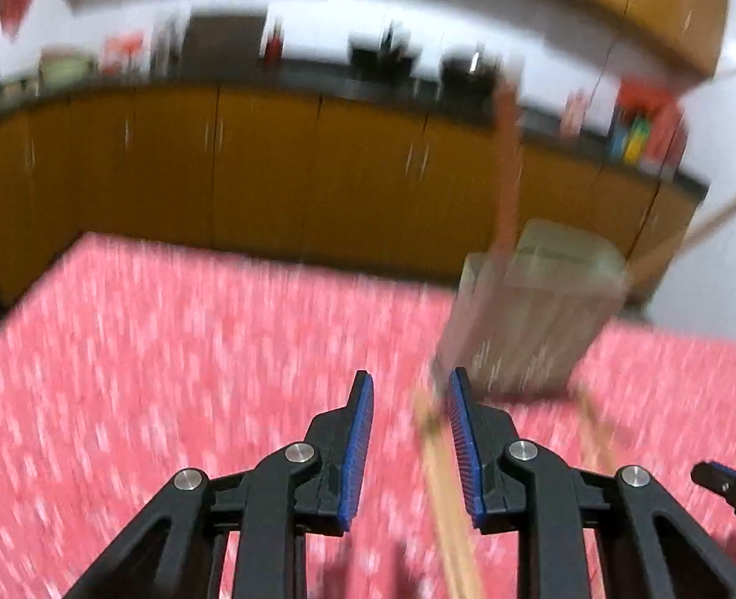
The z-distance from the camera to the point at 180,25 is 130.0 cm.
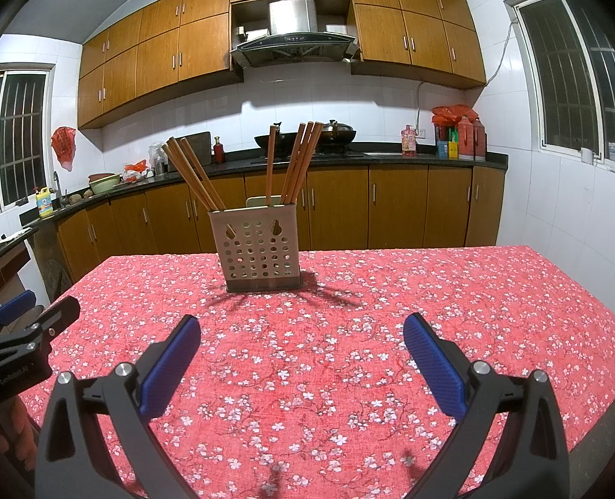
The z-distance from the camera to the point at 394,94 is 171.3 cm.
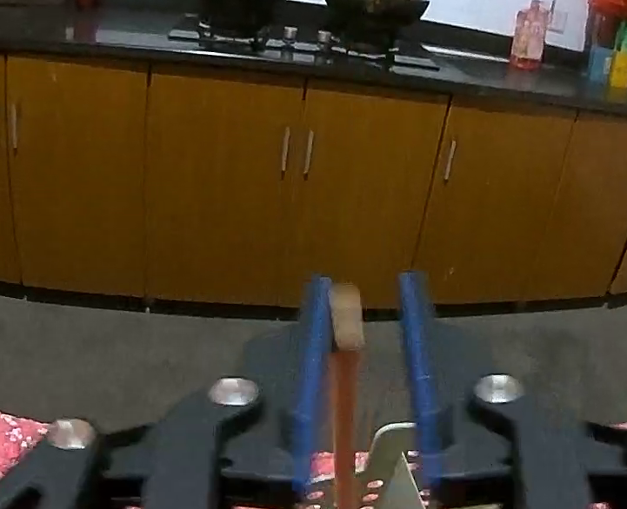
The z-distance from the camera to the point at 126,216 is 135.7 cm.
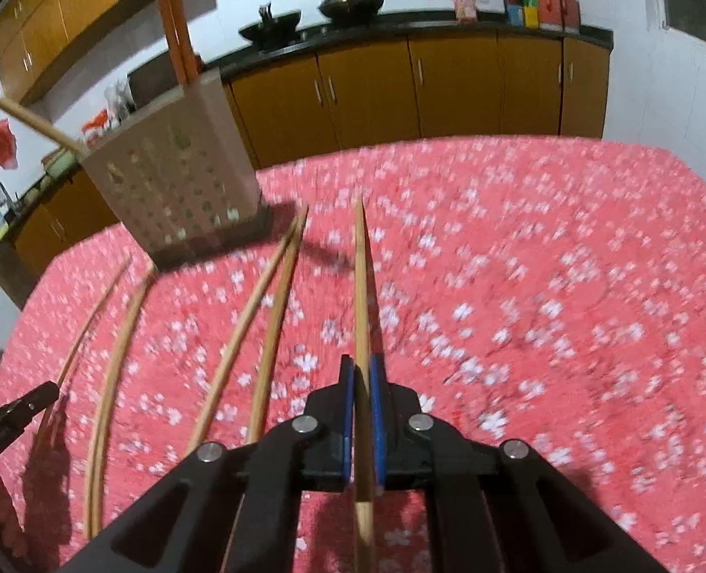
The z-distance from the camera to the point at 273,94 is 108.5 cm.
